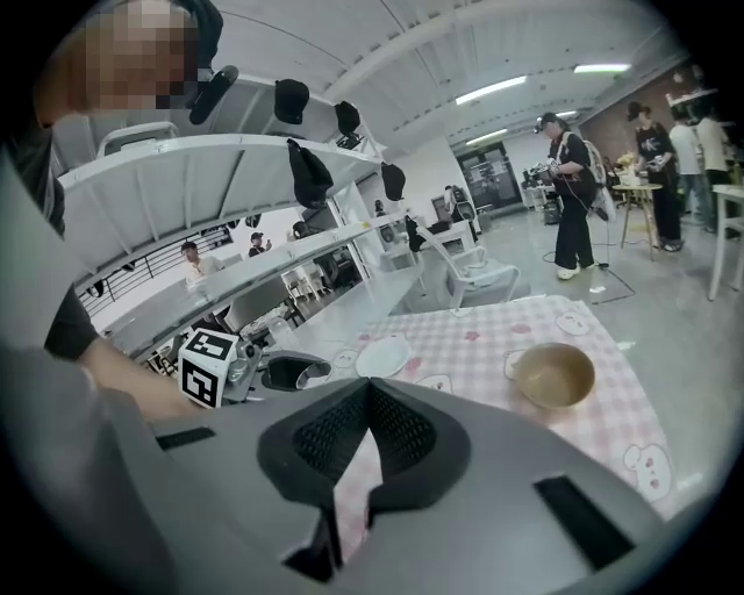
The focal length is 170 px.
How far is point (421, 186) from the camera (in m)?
4.075
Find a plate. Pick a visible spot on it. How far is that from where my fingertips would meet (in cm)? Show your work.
Where the fingertips would meet: pixel (362, 376), depth ≈ 10.7 cm
Plate: pixel (384, 358), depth ≈ 44.8 cm
Forward = object depth - fingertip depth = 44.8 - 10.7 = 34.1 cm
Right of the fingertips ≈ 3.6 cm
Down from the fingertips ≈ 11.9 cm
Straight-line distance = sqrt(forward^2 + right^2 + down^2) = sqrt(34.1^2 + 3.6^2 + 11.9^2) = 36.3 cm
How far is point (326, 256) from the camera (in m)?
1.908
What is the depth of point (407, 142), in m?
3.322
